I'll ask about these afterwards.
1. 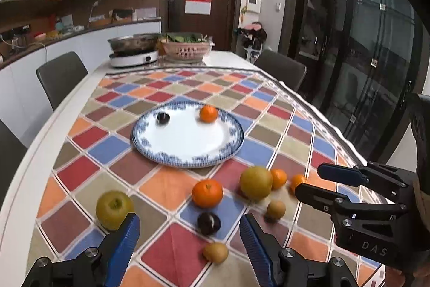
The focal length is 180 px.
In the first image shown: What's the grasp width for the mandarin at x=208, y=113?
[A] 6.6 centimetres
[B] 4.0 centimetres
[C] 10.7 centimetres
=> [B]
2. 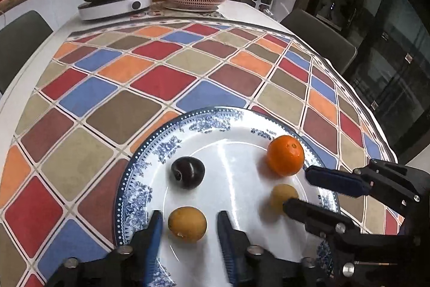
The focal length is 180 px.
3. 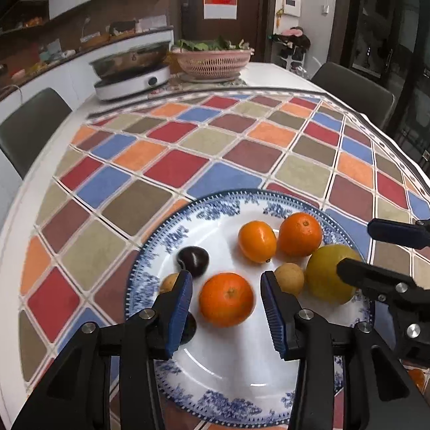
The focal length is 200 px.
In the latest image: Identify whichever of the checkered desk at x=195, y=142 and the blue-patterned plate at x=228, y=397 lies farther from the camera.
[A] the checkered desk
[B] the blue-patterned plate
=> [A]
